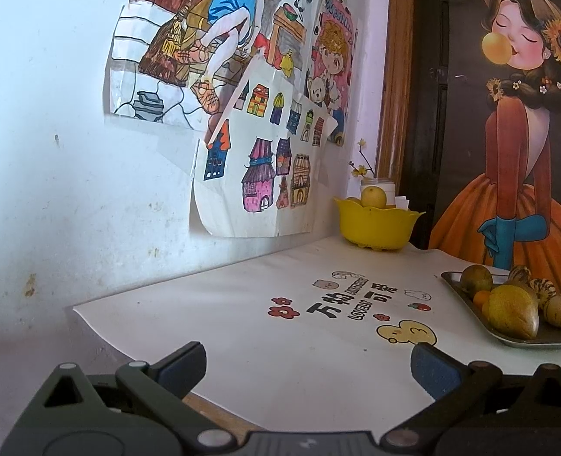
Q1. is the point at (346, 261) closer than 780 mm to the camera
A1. yes

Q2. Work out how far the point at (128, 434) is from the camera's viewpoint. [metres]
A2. roughly 0.053 m

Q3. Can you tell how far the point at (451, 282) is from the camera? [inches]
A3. roughly 18.5 in

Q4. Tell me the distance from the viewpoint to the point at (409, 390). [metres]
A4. roughly 0.189 m

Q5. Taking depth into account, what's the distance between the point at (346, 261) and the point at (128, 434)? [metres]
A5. roughly 0.537 m

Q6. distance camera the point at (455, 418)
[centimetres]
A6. roughly 5.6 cm

